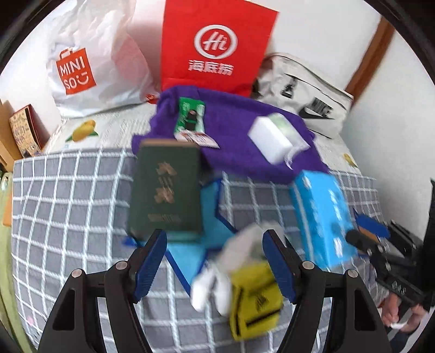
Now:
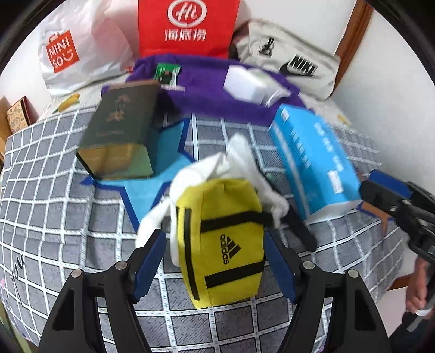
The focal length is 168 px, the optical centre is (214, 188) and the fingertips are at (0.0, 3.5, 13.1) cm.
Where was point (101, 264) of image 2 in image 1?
[158, 320]
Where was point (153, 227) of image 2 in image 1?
[205, 291]
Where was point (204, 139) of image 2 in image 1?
[236, 203]
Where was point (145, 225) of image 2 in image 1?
[198, 290]
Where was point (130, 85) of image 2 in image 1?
[168, 145]
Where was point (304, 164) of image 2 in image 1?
[316, 231]
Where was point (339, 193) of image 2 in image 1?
[339, 255]
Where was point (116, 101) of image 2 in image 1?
[158, 171]
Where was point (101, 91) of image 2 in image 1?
[132, 140]
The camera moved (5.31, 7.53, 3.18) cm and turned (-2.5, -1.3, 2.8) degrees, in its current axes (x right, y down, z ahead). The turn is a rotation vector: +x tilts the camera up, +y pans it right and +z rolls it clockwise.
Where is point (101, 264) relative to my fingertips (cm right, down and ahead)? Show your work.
In image 1: (158, 320)
Lens distortion: too large to triangulate
Estimated depth ≈ 12.5 cm
Right of the camera ≈ -11.2 cm
Down from the camera ≈ 7.5 cm
From the fingertips = (right, down, depth) − fingertips = (-11.2, 7.5, 12.5) − (0.0, 3.5, 13.1) = (-11.2, 4.0, -0.6) cm
Between the fingers? no
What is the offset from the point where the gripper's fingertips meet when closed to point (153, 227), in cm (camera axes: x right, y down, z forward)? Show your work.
In image 1: (205, 291)
Lens distortion: significant, but it mostly cancels in the depth
With the camera's turn undone = (205, 291) rotated by (2.5, 1.3, -2.8) degrees = (214, 281)
Shift in x = 214 − 153 = 61 px
Pixels from centre = 214 − 214 = 0 px
Depth = (focal length × move right − pixels from centre × move ahead) / shift = (168 × 5.31 − 0 × 3.18) / 61 = (892.08 − 0) / 61 = 892.08 / 61 = 14.6 cm
Right of the camera ≈ -5.7 cm
Down from the camera ≈ 3.6 cm
From the fingertips = (right, down, depth) − fingertips = (-5.7, 3.6, 14.6) − (0.0, 3.5, 13.1) = (-5.7, 0.1, 1.5) cm
Between the fingers? no
